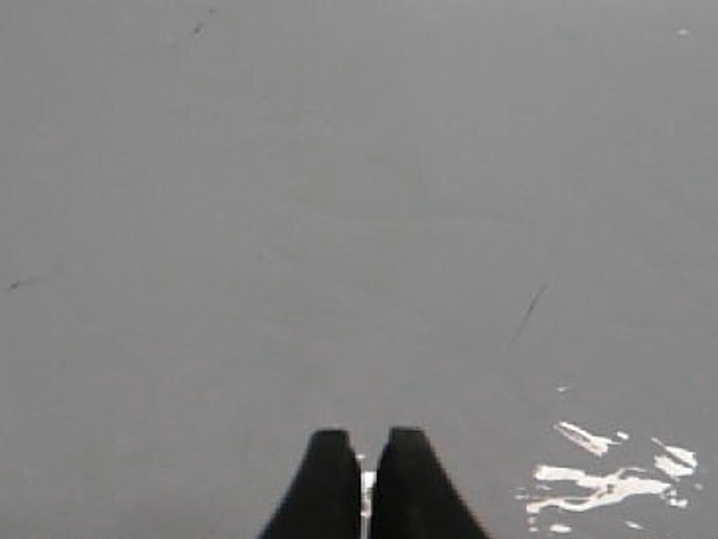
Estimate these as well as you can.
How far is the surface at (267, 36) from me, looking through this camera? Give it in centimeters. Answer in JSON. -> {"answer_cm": 21.8}
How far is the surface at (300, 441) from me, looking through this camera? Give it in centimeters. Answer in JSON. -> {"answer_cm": 20.0}
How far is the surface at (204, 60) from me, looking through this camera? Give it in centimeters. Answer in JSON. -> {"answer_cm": 21.6}
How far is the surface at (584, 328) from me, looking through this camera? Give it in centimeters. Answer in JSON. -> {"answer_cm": 20.7}
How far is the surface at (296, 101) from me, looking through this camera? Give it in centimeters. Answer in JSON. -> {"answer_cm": 21.5}
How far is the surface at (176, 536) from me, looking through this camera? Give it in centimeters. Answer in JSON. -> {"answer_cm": 19.3}
